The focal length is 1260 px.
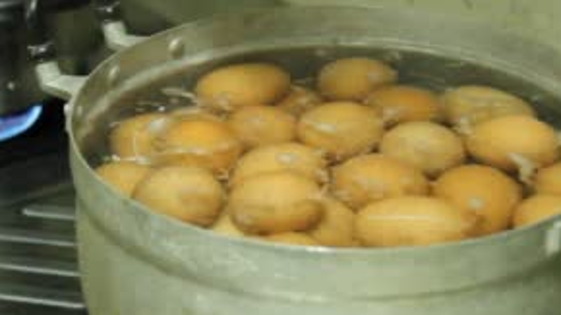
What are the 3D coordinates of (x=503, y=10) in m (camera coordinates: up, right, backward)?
(0.14, 0.21, -1.21)

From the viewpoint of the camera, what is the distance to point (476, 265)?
0.64 metres

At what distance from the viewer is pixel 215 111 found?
85 cm

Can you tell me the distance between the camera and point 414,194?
0.75 meters

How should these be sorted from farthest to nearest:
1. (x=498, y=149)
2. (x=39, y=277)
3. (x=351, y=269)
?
(x=39, y=277)
(x=498, y=149)
(x=351, y=269)

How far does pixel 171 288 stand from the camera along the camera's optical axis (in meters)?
0.68

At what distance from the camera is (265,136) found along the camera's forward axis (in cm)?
82

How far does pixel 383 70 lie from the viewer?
87cm

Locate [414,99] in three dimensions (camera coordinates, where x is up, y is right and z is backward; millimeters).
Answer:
(39, 90, -843)

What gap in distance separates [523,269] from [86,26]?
63cm

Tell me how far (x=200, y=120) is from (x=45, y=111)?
0.49m

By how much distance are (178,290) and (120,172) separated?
0.12 metres

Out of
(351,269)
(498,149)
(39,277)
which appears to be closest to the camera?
(351,269)

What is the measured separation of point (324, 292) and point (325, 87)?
0.26 meters

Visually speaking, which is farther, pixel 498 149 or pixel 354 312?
pixel 498 149

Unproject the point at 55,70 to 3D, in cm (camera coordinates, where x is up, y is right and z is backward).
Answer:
(6, -15, -83)

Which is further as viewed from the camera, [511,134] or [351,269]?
[511,134]

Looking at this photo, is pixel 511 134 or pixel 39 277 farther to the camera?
pixel 39 277

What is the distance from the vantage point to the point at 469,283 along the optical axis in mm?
646

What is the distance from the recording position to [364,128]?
0.82 meters

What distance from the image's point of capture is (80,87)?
79 cm

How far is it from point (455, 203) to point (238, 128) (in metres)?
0.16

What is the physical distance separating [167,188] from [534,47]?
27cm
